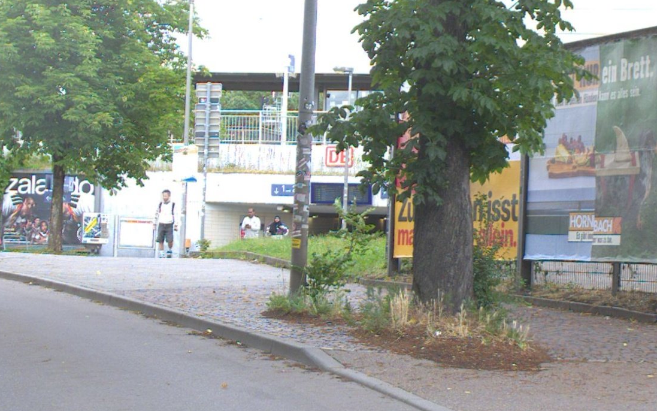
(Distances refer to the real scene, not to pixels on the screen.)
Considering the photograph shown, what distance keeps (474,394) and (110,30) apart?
3874 cm

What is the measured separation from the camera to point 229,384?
1675cm

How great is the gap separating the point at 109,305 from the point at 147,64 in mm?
28995

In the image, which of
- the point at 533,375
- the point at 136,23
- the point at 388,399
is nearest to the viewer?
the point at 388,399

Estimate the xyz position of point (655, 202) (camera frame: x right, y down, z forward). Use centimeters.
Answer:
(367, -4, 2314)

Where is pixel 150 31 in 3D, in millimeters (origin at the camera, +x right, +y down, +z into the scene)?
(-4858, -4723, 56096)

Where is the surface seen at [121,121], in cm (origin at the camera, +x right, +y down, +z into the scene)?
(-547, -220, 5426)

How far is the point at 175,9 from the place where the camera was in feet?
187

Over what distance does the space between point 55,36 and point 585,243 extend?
3057 cm

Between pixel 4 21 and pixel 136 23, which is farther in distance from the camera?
pixel 136 23

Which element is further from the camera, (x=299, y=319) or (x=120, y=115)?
(x=120, y=115)

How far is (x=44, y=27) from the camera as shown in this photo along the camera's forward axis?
5454cm

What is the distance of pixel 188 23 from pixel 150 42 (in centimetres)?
316

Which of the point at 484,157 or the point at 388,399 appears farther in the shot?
the point at 484,157

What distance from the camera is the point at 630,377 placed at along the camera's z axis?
1715 cm

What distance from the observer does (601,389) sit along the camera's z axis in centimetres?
1605

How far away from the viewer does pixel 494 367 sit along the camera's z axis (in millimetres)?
17549

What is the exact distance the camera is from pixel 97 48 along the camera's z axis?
176 feet

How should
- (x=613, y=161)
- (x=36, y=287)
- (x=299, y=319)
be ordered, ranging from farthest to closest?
(x=36, y=287) → (x=613, y=161) → (x=299, y=319)

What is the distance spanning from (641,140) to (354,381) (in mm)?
7747

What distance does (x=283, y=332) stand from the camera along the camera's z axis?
68.0ft

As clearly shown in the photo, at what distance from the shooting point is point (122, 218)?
69.4 metres

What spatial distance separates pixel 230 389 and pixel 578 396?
2.82 meters
